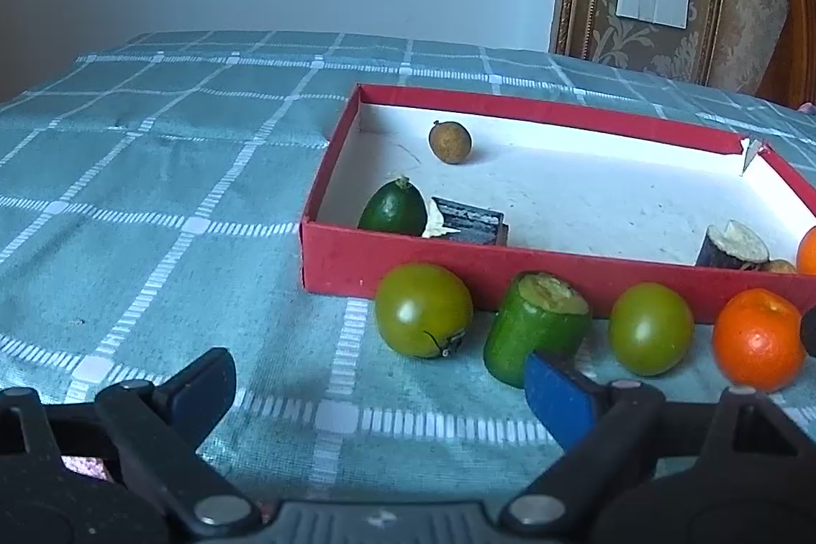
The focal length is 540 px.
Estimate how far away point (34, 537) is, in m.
0.05
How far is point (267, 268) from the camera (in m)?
0.23
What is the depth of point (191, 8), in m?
0.79
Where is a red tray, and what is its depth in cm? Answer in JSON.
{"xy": [577, 274], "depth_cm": 19.2}
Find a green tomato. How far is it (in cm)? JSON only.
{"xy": [424, 310], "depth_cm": 17.4}
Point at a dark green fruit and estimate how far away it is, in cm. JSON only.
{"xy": [395, 207], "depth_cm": 21.4}
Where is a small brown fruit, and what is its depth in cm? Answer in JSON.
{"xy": [449, 141], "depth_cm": 31.3}
